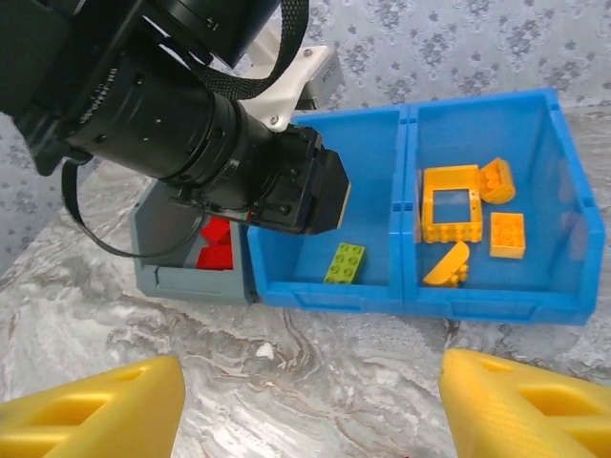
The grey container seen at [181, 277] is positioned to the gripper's left.
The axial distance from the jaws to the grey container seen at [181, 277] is 12.0 in.
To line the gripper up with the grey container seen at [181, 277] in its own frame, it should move 5.8 in to the left and 6.6 in down.
